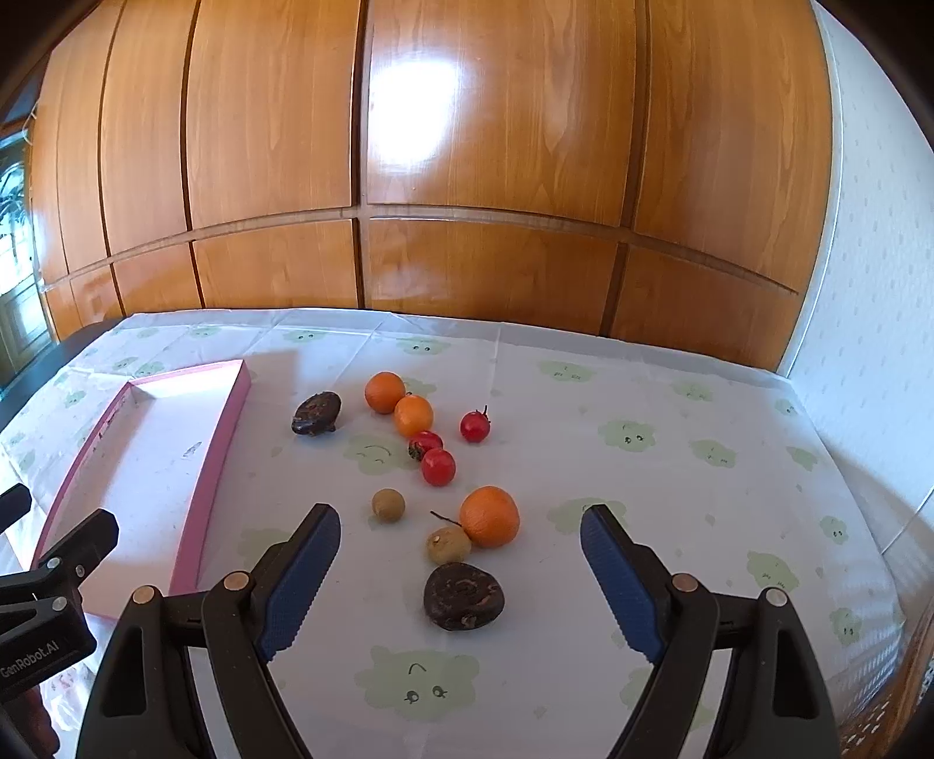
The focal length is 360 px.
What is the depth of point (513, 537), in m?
0.226
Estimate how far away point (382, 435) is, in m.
0.319
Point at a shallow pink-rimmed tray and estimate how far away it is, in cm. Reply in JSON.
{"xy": [176, 457], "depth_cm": 26.0}
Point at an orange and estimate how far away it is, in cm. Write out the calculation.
Pixel: (488, 517)
Opposite edges: (467, 534), (513, 500)
Size in pixels = √((513 - 467)² + (534 - 500)²) = 57 px
Physical size ≈ 3.7 cm
Distance from the camera = focal length · physical size / size in pixels = 360 · 3.7 / 57 = 23.4 cm
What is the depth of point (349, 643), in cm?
17.0
